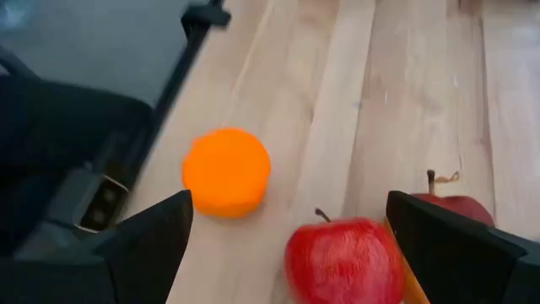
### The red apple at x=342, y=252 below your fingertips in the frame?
yes

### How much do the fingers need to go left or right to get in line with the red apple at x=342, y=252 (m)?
0.03 m right

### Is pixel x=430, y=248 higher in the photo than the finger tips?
no

